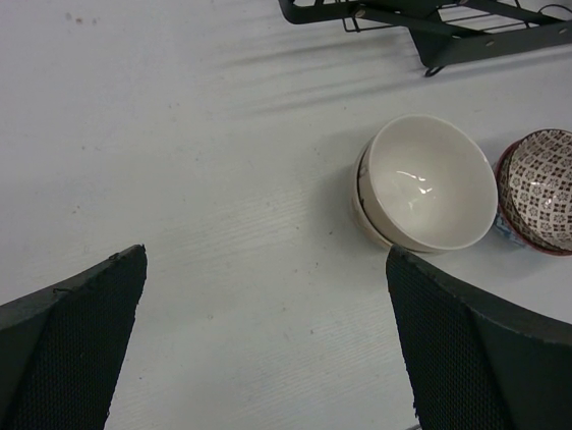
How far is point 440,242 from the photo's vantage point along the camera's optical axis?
339 mm

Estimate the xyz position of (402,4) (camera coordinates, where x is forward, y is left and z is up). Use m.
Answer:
(0.313, -0.093, 0.168)

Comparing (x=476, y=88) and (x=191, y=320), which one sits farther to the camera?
(x=476, y=88)

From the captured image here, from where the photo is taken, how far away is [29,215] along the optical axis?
0.336 m

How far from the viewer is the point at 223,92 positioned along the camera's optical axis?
393mm

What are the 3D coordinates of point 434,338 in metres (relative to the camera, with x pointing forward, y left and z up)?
(0.103, -0.038, -0.032)

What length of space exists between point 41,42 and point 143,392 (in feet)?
1.096

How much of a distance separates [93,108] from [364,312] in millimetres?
318

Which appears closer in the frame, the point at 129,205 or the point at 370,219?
the point at 370,219

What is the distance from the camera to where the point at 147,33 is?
0.391 m

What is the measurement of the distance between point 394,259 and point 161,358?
26.4cm

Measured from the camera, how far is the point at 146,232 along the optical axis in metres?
0.351

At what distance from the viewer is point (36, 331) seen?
0.270ft

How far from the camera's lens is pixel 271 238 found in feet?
1.217

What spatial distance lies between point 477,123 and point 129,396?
0.441 m

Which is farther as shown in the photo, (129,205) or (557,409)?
(129,205)

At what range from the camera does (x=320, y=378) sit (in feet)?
1.157
